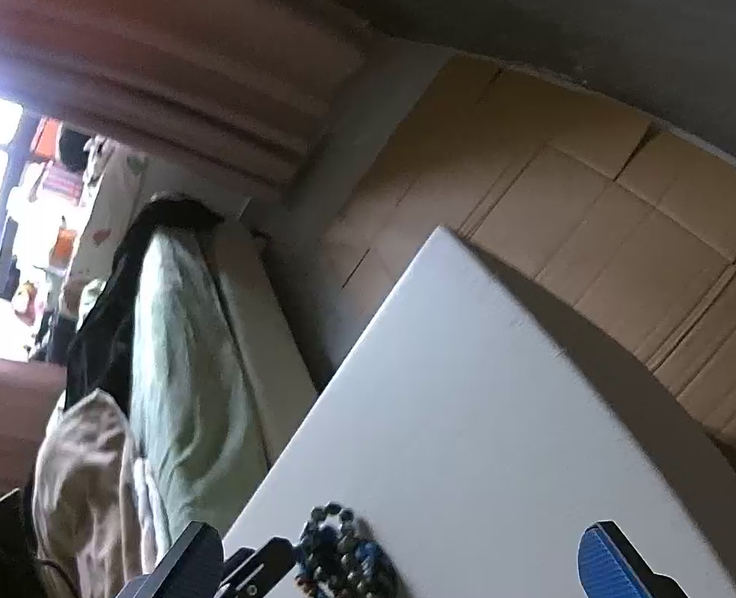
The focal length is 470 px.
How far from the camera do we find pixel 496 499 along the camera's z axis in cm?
17.9

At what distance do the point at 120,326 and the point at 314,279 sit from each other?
53.0 centimetres

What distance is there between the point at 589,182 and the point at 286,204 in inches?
43.72

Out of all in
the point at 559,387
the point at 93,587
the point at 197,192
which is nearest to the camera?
the point at 559,387

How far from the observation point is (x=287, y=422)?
2.563 ft

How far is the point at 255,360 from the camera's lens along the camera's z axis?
882 millimetres

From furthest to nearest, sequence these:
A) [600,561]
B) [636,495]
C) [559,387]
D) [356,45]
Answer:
[356,45] → [559,387] → [636,495] → [600,561]

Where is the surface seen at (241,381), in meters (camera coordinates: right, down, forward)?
(-0.226, 0.140, 0.804)

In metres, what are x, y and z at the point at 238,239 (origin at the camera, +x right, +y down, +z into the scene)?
(-0.395, -0.192, 1.403)

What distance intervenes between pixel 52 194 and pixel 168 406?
6.350 ft

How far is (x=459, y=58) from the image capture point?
109.6 cm

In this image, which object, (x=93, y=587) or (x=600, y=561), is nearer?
(x=600, y=561)

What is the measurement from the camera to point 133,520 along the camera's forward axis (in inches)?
21.68

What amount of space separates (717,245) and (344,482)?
0.563m

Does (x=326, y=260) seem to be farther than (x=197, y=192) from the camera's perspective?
No

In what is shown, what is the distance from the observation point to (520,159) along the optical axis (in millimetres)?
830

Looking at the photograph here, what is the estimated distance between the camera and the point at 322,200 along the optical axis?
1398 mm

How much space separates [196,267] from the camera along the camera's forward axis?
1.080 m

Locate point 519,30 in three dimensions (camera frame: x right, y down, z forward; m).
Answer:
(0.257, -0.503, 0.721)

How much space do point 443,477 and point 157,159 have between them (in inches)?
60.54

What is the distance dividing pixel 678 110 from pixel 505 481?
645 mm

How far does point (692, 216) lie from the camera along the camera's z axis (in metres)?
0.535

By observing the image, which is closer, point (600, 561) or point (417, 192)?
point (600, 561)
